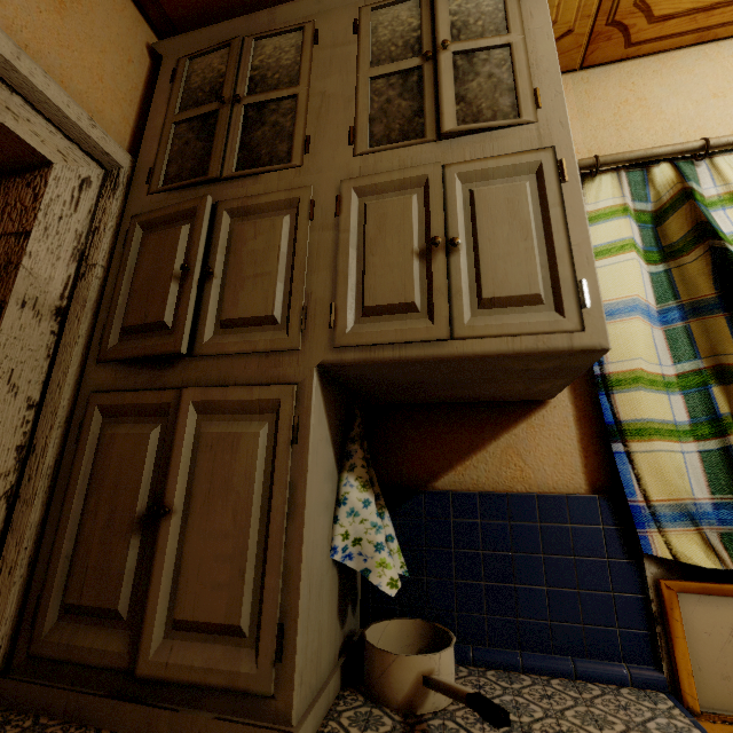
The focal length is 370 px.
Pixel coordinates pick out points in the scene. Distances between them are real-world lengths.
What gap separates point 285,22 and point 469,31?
2.12 feet

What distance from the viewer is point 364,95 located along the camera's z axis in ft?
3.49

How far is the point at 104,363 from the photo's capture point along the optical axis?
1.01m

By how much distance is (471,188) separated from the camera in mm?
910

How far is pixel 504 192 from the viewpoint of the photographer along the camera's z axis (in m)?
0.87

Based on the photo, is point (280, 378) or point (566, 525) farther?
point (566, 525)

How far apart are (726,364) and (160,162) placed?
1837 mm

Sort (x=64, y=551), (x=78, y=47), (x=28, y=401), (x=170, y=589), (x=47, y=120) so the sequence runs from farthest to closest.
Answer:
(x=78, y=47) → (x=47, y=120) → (x=28, y=401) → (x=64, y=551) → (x=170, y=589)

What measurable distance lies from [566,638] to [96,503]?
4.09 ft

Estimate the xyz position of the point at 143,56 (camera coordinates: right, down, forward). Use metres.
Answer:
(-0.83, -1.15, 1.36)

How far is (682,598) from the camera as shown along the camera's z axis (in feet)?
3.05

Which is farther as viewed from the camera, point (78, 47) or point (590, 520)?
point (78, 47)

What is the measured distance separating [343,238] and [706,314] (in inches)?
43.8

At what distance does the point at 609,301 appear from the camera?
1146 millimetres

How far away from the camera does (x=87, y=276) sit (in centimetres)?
108

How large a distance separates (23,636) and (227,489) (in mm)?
587

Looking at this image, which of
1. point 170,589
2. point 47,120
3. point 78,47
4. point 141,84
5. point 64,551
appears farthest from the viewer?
point 141,84

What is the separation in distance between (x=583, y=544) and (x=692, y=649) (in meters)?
0.30

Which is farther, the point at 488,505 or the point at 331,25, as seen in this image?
the point at 331,25

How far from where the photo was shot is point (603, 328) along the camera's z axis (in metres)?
0.73

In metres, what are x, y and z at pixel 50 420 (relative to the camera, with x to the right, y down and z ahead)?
(-0.82, 0.14, 0.96)

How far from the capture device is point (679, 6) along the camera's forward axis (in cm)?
131

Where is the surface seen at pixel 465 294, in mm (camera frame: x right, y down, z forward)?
(223, -161, 825)
